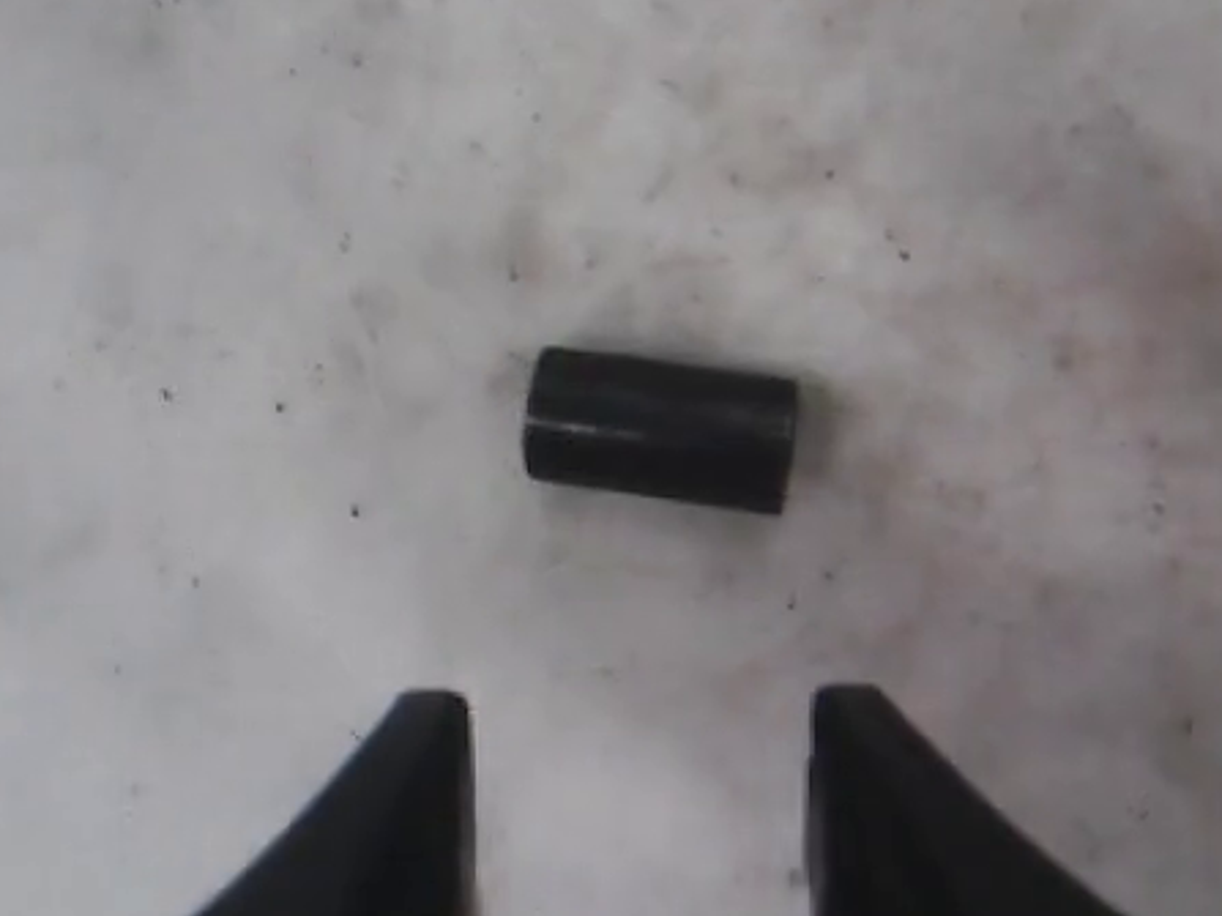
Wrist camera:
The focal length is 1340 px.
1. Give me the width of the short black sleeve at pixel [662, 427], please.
About 1.7 centimeters.
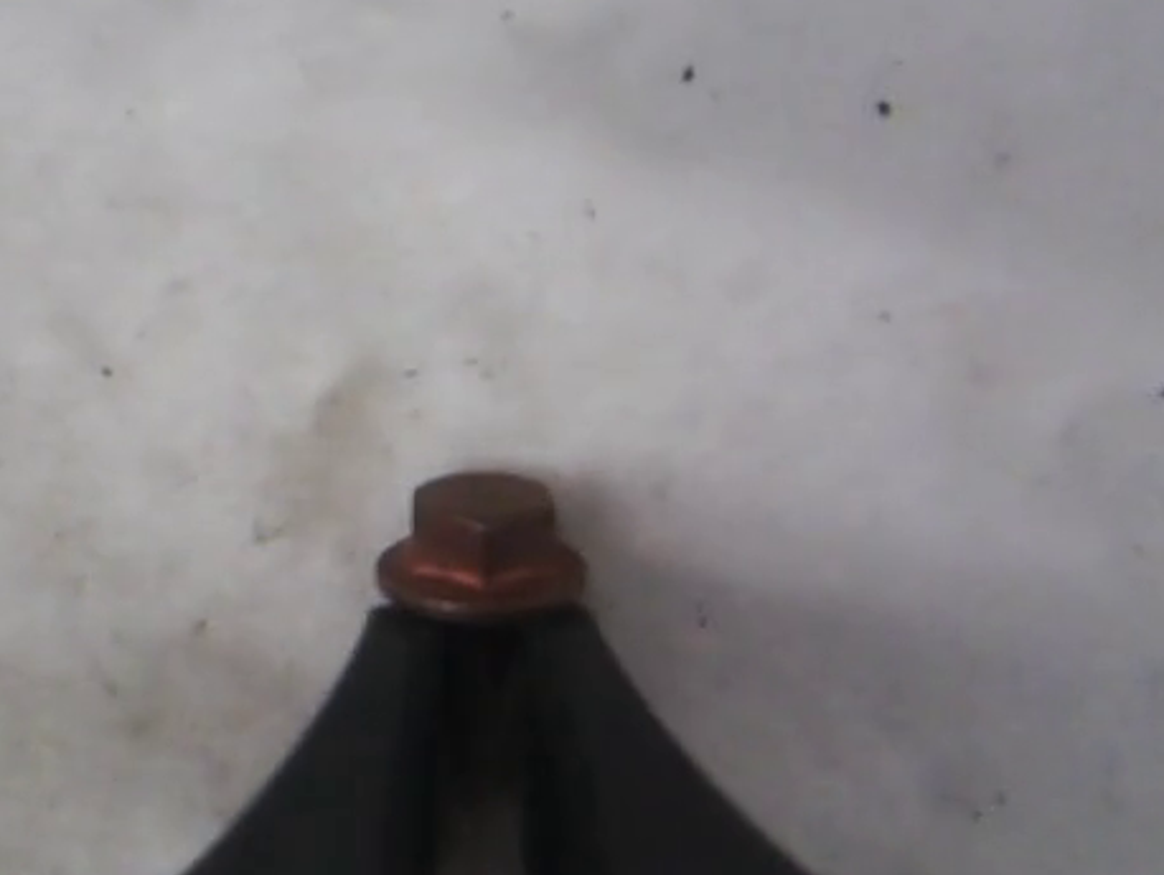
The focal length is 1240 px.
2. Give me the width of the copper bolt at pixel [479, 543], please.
About 1.6 centimeters.
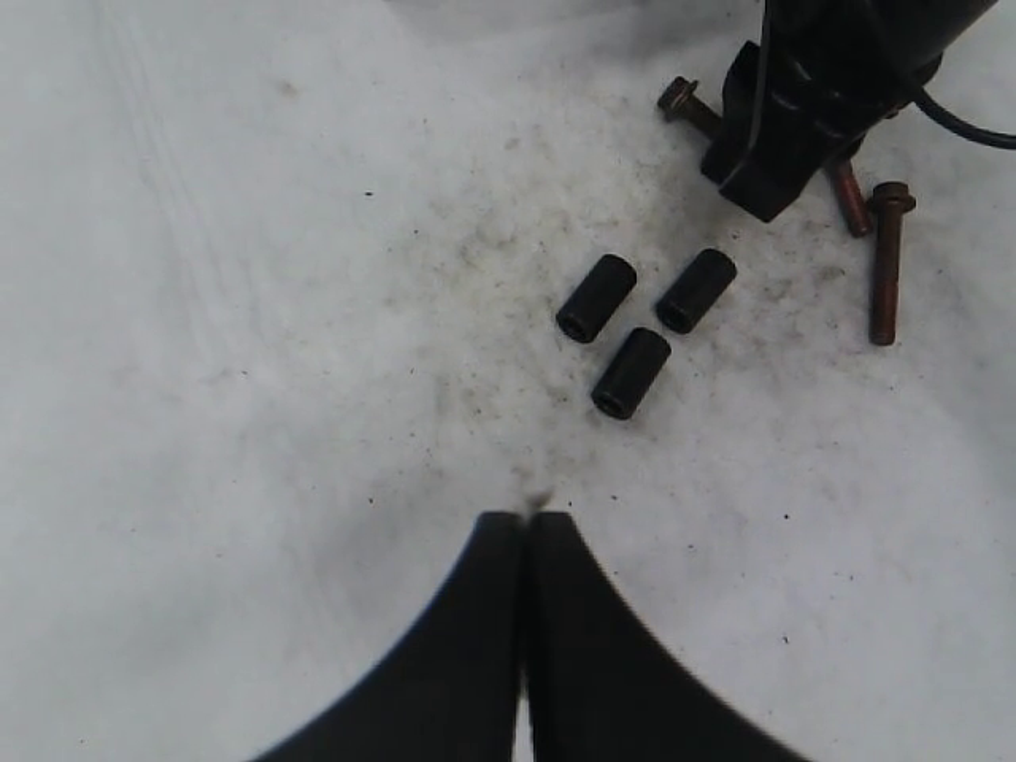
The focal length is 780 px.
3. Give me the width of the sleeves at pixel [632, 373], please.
About 1.7 centimeters.
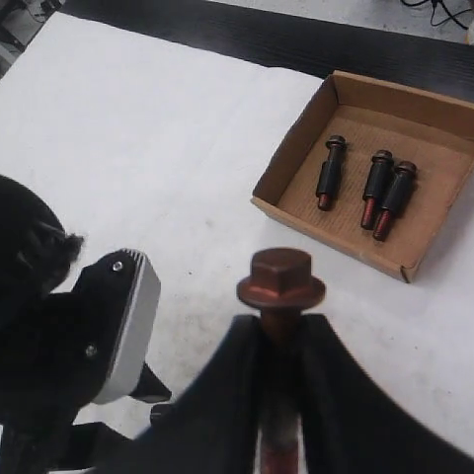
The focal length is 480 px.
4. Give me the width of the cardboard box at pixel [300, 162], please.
About 16.0 centimeters.
